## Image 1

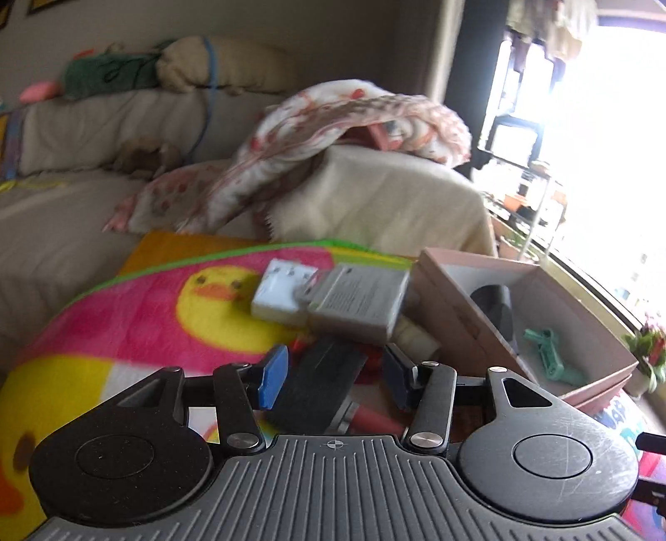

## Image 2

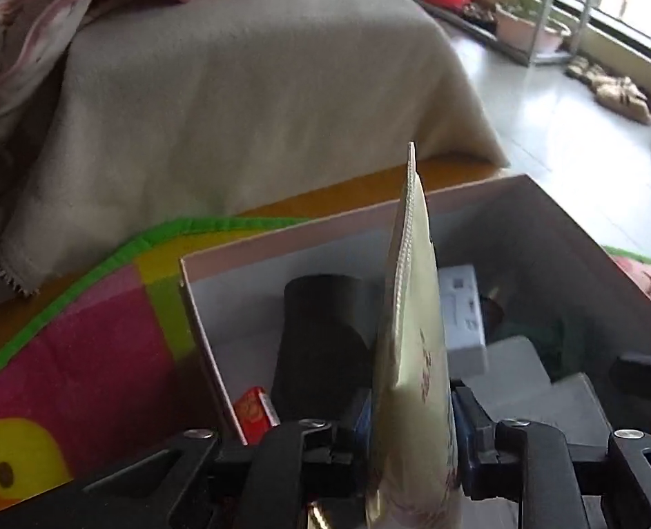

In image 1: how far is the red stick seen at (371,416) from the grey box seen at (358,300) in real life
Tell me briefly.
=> 9.7 cm or so.
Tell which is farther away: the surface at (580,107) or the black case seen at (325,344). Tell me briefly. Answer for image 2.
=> The surface at (580,107).
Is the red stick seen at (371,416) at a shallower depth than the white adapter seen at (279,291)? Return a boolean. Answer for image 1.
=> True
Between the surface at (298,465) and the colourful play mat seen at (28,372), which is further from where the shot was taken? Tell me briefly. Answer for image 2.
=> The colourful play mat seen at (28,372) is farther.
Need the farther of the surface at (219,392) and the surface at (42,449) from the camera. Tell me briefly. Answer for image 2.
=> It's the surface at (42,449).
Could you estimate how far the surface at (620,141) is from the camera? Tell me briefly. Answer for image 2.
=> 153.2 cm from the camera.
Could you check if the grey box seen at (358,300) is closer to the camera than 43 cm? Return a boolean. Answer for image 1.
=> True
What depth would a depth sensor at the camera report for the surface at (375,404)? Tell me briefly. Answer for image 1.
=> Roughly 20.3 cm.
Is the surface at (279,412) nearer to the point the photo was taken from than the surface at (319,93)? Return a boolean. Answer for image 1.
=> True
